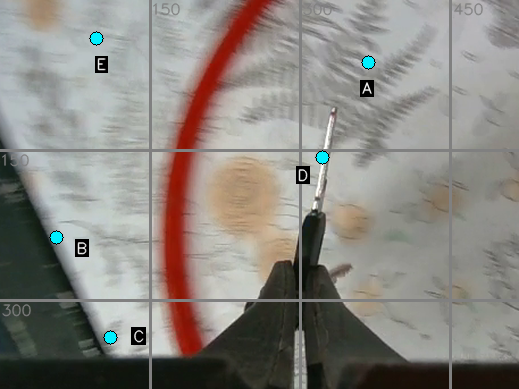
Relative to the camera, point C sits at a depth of 28 cm.
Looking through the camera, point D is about 23 cm away.
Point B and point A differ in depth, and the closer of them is point A.
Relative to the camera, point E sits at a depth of 29 cm.
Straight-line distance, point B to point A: 20 cm.
